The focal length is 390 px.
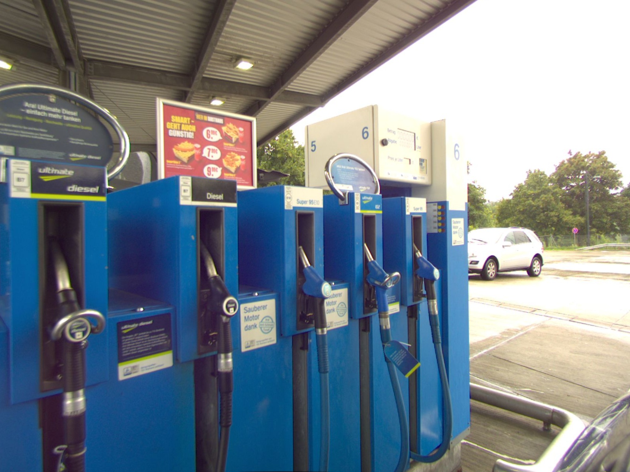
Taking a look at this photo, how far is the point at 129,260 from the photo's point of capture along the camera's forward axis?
2191 millimetres

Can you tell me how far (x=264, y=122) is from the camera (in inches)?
60.2

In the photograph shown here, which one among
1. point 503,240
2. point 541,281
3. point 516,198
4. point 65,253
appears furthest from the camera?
point 516,198

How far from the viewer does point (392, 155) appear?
5.86ft

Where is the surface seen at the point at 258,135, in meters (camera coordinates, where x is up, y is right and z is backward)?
(0.39, -0.23, -1.58)

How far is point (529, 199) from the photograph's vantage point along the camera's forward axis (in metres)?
51.2

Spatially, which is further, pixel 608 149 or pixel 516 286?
pixel 608 149

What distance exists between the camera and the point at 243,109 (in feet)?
5.02

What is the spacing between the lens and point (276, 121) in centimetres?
154

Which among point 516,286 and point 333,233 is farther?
point 516,286

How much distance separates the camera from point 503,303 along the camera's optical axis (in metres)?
8.73

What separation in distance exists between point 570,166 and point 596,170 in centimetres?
272

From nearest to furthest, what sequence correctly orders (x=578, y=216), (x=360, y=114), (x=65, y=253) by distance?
(x=65, y=253) < (x=360, y=114) < (x=578, y=216)

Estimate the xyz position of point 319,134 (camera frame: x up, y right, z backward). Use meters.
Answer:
(0.57, 0.02, -2.25)

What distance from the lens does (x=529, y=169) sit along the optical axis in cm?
5365

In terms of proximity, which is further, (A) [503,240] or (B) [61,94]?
(A) [503,240]

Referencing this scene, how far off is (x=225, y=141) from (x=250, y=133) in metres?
0.13

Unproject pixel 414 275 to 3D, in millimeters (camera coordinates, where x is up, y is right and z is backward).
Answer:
(-1318, 3377, -13721)

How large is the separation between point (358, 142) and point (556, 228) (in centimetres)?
5786

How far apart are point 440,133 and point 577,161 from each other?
59559 mm

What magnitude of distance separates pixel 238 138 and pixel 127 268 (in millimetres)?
1159

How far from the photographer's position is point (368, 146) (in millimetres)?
1922

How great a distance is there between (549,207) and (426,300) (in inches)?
1968
